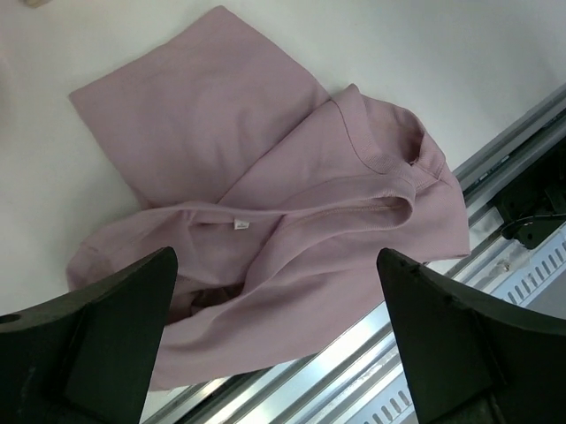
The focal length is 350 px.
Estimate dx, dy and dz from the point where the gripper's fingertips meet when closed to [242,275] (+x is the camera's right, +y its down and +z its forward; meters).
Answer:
(-0.031, 0.028, 0.123)

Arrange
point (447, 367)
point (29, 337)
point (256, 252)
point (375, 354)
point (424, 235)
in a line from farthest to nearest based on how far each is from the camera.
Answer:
1. point (375, 354)
2. point (424, 235)
3. point (256, 252)
4. point (447, 367)
5. point (29, 337)

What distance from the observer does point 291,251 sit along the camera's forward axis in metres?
0.266

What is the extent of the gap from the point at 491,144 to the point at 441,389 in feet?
1.098

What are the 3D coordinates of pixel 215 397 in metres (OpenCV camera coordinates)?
(-0.059, 0.156, 0.293)

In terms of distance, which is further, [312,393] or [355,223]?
[312,393]

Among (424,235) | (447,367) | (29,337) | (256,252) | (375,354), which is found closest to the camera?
(29,337)

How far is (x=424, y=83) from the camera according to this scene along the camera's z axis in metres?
0.337

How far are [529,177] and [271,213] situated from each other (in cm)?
28.4

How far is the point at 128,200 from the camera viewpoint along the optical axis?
0.906ft

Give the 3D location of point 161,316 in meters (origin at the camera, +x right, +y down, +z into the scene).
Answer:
(-0.047, 0.039, 0.133)

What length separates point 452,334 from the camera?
9.0 centimetres

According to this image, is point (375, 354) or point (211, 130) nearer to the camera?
point (211, 130)

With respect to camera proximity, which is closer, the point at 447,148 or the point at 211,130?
the point at 211,130

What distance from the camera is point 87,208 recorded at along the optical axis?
10.60 inches

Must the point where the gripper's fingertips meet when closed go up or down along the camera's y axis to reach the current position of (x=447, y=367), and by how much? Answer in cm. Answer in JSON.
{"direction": "down", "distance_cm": 2.2}

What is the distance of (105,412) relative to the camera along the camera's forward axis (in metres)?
0.091

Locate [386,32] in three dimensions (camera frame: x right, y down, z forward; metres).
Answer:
(0.098, -0.176, 0.328)

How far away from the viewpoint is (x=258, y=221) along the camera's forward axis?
10.72 inches

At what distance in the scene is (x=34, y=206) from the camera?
0.856 ft

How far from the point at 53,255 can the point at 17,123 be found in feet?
0.342

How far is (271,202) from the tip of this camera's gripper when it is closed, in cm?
13.0

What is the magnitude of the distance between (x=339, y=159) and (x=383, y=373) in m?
0.207

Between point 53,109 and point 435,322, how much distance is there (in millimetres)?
299

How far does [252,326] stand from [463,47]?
341mm

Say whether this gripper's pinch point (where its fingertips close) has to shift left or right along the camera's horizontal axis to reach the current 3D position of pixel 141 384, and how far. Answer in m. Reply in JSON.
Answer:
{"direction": "left", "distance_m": 0.046}

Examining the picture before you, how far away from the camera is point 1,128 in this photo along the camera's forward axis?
256 millimetres
